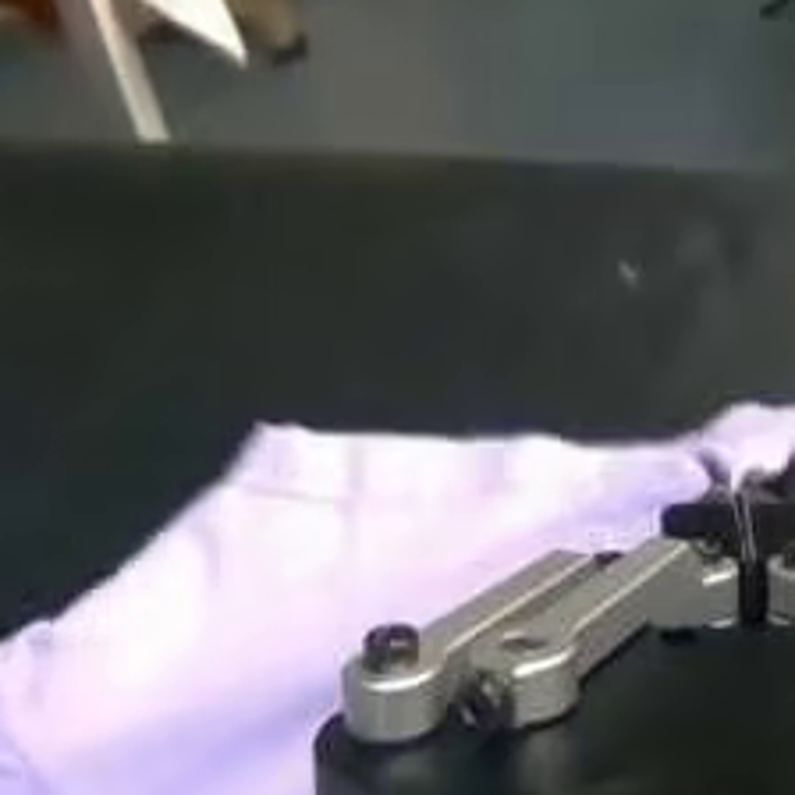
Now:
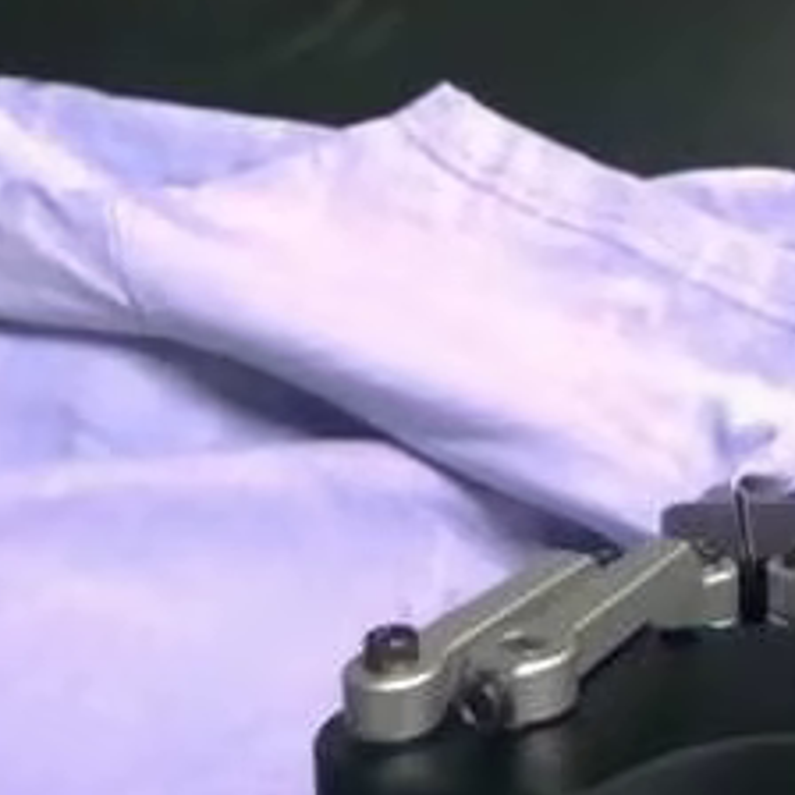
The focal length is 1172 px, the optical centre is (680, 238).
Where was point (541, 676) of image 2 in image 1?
moved
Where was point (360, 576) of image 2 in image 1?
out of view
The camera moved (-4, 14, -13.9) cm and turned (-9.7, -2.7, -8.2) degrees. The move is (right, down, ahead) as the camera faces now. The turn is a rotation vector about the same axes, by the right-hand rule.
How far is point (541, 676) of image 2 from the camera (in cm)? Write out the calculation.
In image 1: it moved, so can't triangulate
Depth ≈ 14.7 cm
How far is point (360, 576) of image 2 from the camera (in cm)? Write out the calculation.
In image 1: out of view, so can't triangulate
Depth ≈ 25.2 cm
